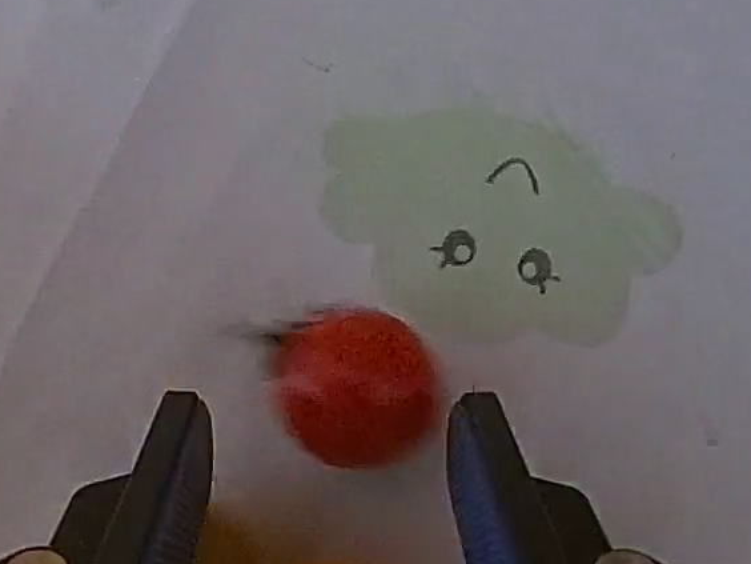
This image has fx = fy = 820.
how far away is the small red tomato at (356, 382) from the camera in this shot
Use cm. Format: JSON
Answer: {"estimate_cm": 12}
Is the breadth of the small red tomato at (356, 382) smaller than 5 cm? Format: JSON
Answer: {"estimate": true}
